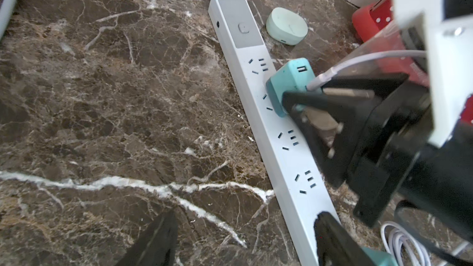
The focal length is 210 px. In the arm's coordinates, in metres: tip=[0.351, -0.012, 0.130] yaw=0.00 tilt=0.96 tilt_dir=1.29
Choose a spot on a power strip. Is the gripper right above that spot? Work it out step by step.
Power strip: pixel (302, 195)
Where the gripper would land: (196, 216)
Error right in the picture ≈ 0.096 m
Error up in the picture ≈ 0.017 m
Picture right, in the arm's axes = (cos(yaw), sin(yaw)) = (cos(0.00), sin(0.00)) = (1.000, 0.000)
Picture up, in the arm's axes = (-sin(yaw), cos(yaw)) = (0.000, 1.000)
Move = error right × picture right + error up × picture up = 0.096 × (1.000, 0.000) + 0.017 × (0.000, 1.000) = (0.096, 0.017) m
New position = tip + move = (0.351, -0.012) + (0.096, 0.017) = (0.447, 0.005) m
Length of the move = √(0.096² + 0.017²) = 0.097 m
Lined up (within 0.02 m)? 0.097 ≥ 0.02, so no
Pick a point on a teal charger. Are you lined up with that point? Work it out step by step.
Teal charger: pixel (294, 76)
Where the gripper would land: (196, 216)
Error right in the picture ≈ 0.065 m
Error up in the picture ≈ 0.110 m
Picture right, in the arm's axes = (cos(yaw), sin(yaw)) = (cos(0.00), sin(0.00)) = (1.000, 0.000)
Picture up, in the arm's axes = (-sin(yaw), cos(yaw)) = (0.000, 1.000)
Move = error right × picture right + error up × picture up = 0.065 × (1.000, 0.000) + 0.110 × (0.000, 1.000) = (0.065, 0.110) m
New position = tip + move = (0.351, -0.012) + (0.065, 0.110) = (0.416, 0.098) m
Length of the move = √(0.065² + 0.110²) = 0.128 m
Lined up (within 0.02 m)? 0.128 ≥ 0.02, so no
